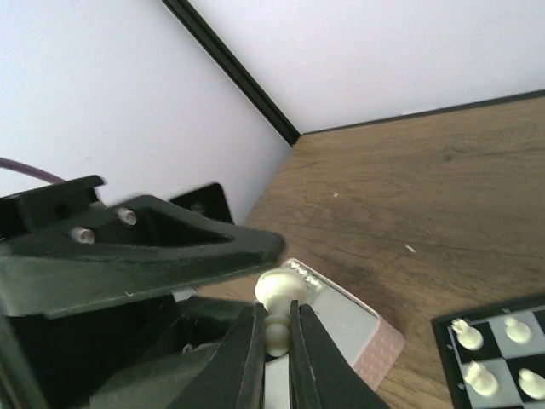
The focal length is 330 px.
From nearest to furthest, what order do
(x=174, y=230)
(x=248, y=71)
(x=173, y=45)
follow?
1. (x=174, y=230)
2. (x=173, y=45)
3. (x=248, y=71)

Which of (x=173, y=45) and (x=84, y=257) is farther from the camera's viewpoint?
(x=173, y=45)

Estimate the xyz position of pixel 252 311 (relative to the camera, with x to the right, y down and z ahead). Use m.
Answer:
(-0.005, 0.027, 0.084)

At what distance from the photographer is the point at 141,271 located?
0.094 meters

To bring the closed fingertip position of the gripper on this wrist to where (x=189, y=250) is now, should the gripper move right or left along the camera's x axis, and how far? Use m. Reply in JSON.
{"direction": "left", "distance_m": 0.026}

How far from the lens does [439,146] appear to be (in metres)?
0.468

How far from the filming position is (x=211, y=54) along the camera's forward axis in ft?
2.310

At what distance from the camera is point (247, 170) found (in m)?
0.783

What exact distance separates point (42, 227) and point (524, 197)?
413 mm

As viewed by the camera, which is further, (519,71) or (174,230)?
(519,71)

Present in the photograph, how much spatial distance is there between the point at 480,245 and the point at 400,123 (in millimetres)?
284

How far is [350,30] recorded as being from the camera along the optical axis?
515 mm

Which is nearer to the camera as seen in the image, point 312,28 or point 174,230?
point 174,230

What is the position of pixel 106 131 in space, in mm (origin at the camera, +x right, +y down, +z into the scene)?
(-301, -134, 607)

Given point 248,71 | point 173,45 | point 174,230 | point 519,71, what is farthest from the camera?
point 248,71

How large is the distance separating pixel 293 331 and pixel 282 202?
1.900 feet

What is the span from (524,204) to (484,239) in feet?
0.174

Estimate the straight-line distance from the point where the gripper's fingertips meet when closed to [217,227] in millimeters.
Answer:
42

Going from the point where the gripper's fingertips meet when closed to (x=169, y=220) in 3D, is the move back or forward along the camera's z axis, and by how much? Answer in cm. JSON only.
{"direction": "forward", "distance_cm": 3.8}

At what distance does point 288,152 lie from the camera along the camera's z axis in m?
0.852

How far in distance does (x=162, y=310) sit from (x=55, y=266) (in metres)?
0.063

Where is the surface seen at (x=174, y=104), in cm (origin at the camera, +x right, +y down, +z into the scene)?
(-19.7, -20.4, 67.4)

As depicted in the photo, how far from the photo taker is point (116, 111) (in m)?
0.613

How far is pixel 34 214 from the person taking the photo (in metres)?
0.123

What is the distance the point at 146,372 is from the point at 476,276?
12.95 inches

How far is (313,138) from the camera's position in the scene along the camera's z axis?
2.409 ft

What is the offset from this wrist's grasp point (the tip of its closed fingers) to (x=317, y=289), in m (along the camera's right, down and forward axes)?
(0.061, 0.080, 0.353)
